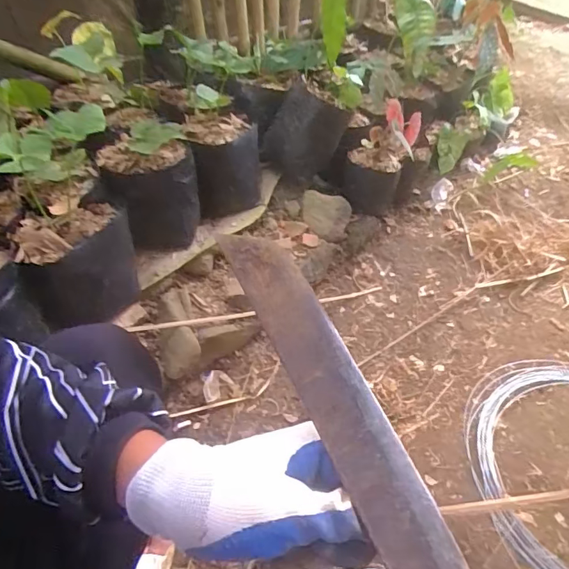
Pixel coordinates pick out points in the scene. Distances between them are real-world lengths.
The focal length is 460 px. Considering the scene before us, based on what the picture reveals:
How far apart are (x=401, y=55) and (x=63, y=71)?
3.000 ft

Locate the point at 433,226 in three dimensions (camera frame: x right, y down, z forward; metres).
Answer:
(0.362, -0.142, 1.116)

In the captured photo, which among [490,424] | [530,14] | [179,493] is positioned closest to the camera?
[179,493]

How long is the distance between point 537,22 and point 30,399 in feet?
6.659

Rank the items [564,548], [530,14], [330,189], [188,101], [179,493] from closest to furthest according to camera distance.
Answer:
[179,493]
[564,548]
[188,101]
[330,189]
[530,14]

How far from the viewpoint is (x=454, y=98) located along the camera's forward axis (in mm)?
1201

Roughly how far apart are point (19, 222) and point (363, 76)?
0.854m

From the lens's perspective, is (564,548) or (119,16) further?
(119,16)

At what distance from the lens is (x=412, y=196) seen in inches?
45.85

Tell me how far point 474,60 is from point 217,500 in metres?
1.326

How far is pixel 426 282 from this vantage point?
1010 millimetres

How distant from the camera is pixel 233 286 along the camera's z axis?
0.906m

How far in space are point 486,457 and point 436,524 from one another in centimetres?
56.0

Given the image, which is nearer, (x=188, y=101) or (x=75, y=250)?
(x=75, y=250)

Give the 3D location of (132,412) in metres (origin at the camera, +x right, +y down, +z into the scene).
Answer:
(-0.099, 0.083, 0.303)

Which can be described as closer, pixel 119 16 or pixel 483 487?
pixel 483 487

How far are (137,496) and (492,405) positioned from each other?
0.684m

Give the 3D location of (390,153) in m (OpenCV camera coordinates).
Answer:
(0.242, -0.297, 1.041)

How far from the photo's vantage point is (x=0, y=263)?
2.018ft

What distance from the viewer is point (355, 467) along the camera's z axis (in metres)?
0.240

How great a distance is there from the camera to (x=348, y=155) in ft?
3.372

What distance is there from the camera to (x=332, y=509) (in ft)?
0.765

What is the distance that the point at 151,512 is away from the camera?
25.2 centimetres
